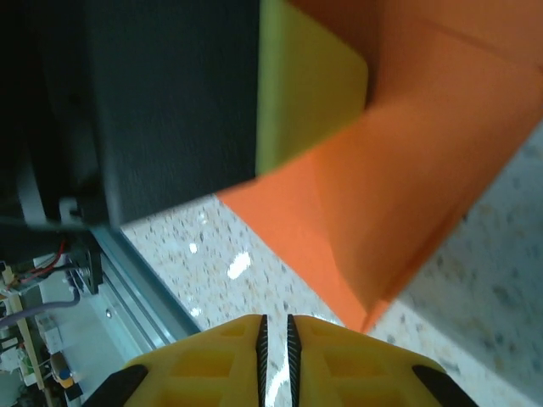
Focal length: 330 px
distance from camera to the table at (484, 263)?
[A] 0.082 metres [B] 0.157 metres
A
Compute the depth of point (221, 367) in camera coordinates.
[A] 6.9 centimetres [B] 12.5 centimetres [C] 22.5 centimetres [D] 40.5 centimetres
A
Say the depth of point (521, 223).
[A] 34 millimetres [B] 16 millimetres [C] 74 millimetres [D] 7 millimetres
C
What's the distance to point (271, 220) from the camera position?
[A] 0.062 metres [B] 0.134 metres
B
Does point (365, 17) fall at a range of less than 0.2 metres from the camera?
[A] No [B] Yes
B
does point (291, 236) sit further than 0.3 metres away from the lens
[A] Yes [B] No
B
